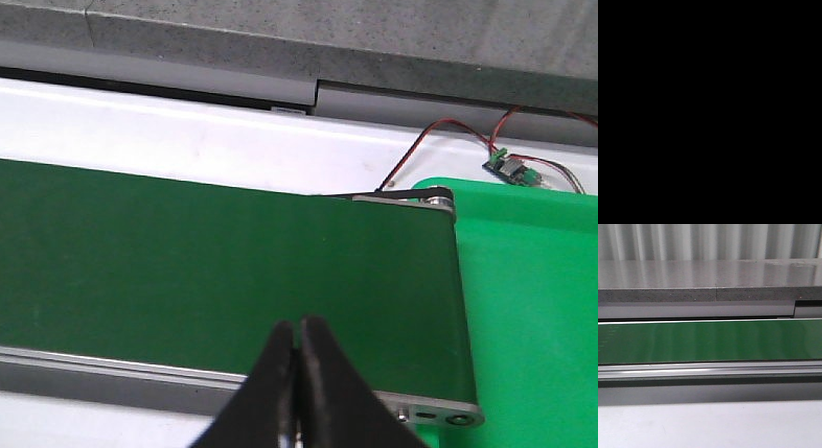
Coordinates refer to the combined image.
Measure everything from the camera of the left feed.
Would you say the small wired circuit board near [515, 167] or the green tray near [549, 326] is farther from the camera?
the small wired circuit board
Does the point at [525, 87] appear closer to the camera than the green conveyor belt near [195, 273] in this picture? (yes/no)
no
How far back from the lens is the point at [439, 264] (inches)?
14.1 inches
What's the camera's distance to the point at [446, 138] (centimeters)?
55.5 centimeters
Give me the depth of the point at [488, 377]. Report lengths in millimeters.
377 millimeters
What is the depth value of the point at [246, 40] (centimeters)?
48.7 centimeters
